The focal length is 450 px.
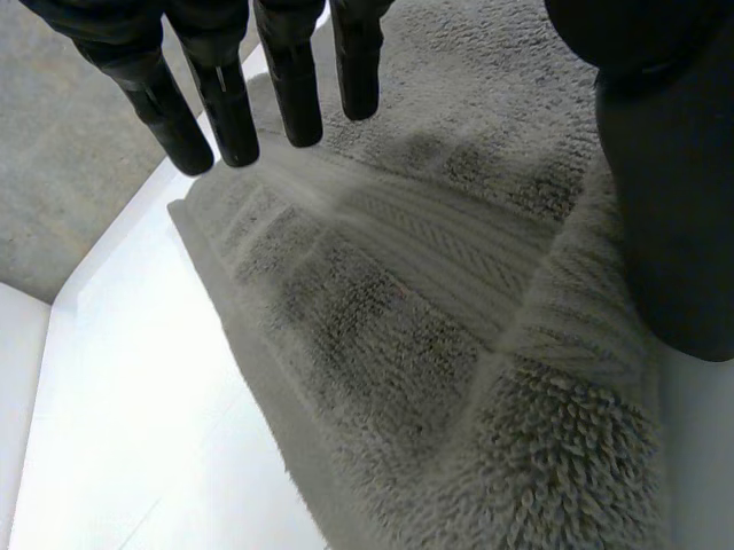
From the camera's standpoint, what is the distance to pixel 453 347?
12.0 cm

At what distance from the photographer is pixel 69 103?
1.832 feet

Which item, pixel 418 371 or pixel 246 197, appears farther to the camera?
pixel 246 197

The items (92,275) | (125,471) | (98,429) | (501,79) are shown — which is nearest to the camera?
(501,79)

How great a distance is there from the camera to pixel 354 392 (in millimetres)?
132

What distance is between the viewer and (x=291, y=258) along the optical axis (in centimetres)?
20.1

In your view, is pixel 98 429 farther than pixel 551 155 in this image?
Yes

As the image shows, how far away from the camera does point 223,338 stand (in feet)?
0.720

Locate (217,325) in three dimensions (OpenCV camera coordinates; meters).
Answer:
(-0.078, 0.024, 0.231)

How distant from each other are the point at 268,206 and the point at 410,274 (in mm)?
132

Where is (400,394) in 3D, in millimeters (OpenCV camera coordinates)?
(9, 31, 122)

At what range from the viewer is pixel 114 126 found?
0.589m

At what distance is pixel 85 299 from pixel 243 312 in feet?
1.197

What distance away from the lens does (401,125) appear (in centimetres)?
20.0

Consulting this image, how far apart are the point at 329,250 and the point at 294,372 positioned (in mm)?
52

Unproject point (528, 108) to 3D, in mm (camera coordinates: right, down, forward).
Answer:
(55, -58, 153)

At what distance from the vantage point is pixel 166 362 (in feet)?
0.821

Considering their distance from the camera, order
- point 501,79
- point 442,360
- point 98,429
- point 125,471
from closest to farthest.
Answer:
point 442,360 < point 501,79 < point 125,471 < point 98,429

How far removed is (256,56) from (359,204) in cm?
50.1

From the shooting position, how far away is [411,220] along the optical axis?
0.521ft

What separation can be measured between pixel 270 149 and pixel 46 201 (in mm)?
448

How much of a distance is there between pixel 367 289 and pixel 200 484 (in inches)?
4.02
